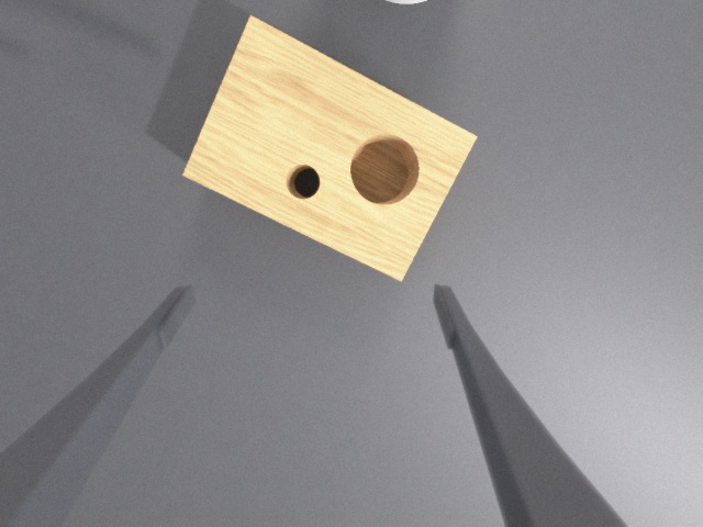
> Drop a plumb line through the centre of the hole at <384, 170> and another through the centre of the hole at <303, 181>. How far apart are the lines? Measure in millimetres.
about 42mm
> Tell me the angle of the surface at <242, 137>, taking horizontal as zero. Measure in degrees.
about 0 deg
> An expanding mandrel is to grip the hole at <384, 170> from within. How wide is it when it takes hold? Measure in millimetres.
about 35mm
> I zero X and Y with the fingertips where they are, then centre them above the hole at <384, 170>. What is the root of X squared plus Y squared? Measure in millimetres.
about 46mm
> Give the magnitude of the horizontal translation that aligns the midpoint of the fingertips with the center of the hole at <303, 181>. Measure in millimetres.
about 32mm
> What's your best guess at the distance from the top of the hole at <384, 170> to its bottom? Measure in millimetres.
about 35mm
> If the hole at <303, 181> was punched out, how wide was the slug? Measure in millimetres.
about 17mm
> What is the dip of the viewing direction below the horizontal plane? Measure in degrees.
about 80 deg
